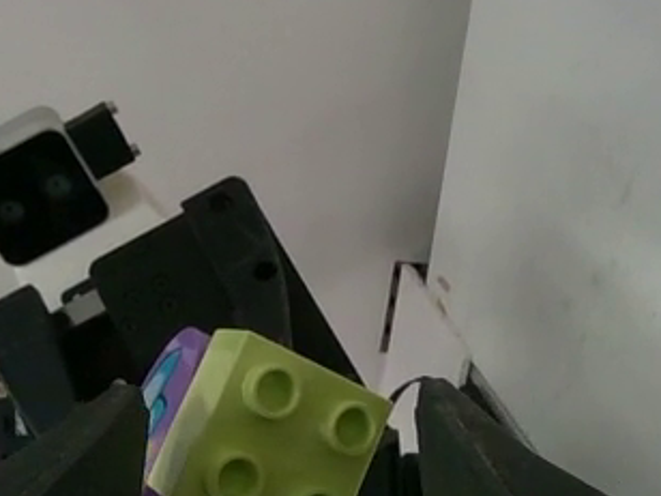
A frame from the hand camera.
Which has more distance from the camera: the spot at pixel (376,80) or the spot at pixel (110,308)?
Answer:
The spot at pixel (376,80)
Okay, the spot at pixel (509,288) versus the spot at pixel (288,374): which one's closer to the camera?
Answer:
The spot at pixel (288,374)
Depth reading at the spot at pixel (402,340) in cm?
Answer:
~77.3 centimeters
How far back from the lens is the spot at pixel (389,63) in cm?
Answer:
~73.0 centimeters
